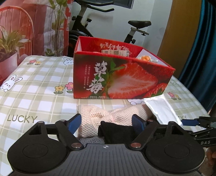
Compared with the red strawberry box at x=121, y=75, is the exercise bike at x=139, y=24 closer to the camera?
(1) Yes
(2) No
2
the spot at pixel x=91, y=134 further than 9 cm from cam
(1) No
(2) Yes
2
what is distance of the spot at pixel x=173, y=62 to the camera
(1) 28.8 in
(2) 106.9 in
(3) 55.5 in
1
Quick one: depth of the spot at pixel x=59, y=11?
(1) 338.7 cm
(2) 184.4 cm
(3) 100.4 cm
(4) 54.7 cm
4
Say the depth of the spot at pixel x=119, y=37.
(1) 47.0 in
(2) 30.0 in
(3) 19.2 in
1
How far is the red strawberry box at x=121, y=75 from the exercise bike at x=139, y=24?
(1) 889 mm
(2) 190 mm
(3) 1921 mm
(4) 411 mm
1
